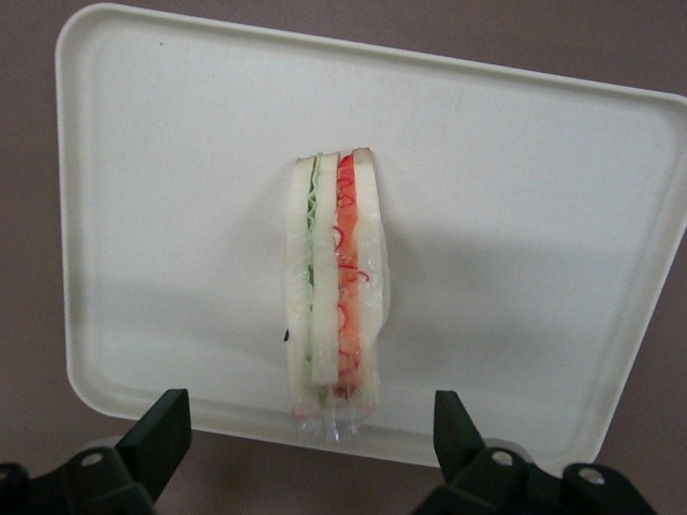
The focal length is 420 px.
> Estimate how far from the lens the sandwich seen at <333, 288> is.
20.6 cm.
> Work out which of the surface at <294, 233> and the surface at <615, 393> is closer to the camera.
The surface at <294, 233>.
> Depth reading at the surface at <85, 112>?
25.4 cm.
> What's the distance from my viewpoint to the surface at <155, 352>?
29.7 cm.
